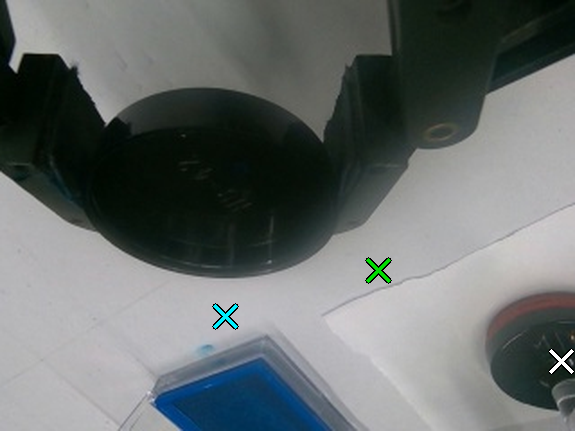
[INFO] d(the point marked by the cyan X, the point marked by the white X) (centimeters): 14.0
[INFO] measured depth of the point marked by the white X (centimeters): 15.1
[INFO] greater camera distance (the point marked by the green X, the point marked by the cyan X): point marked by the cyan X
